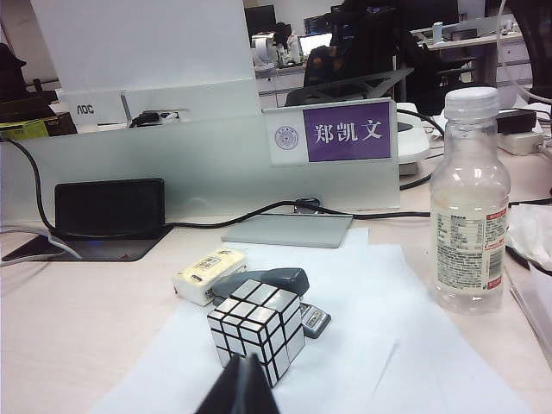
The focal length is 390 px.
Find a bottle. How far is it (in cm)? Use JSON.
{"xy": [470, 203], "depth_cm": 33.3}
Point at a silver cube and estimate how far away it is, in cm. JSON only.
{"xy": [256, 328], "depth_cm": 30.7}
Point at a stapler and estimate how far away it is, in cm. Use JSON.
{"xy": [288, 278], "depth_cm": 37.1}
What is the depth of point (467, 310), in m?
0.371
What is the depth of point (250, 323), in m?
0.315
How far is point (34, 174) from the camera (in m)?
0.690
